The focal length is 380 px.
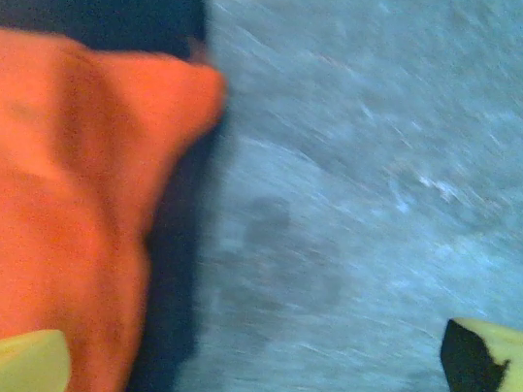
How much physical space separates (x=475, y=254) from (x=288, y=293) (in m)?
0.10

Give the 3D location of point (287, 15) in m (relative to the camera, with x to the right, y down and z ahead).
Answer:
(0.015, -0.104, 0.220)

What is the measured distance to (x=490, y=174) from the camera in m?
0.21

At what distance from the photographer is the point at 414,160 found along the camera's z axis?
0.21 meters

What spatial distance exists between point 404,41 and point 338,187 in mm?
92

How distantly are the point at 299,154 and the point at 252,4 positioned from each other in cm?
9.1

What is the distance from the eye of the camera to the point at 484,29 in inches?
8.64

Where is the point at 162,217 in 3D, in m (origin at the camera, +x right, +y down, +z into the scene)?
(-0.056, 0.012, 0.213)

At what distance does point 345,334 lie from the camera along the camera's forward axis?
0.690ft

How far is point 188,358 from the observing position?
21.0 centimetres

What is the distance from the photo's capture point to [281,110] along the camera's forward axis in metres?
0.22

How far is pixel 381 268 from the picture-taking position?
212mm

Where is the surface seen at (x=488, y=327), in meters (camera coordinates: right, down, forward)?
(0.050, 0.029, 0.086)

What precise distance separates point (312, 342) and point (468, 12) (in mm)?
206

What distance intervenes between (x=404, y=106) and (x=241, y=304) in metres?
0.14

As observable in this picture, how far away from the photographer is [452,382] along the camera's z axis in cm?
9.0

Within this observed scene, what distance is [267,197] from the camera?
0.704 ft

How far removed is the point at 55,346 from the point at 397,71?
210 mm
